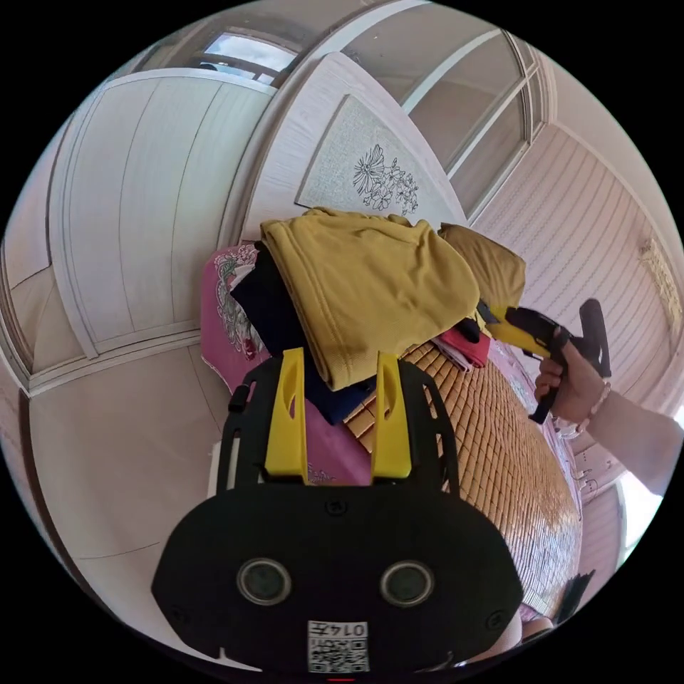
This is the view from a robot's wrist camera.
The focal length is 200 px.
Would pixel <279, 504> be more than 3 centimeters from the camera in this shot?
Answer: Yes.
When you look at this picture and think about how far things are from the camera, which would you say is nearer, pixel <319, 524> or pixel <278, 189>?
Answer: Pixel <319, 524> is closest.
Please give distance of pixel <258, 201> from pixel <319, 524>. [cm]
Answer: The distance is about 53.2 centimeters.
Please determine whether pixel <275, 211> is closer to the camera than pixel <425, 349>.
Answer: Yes.
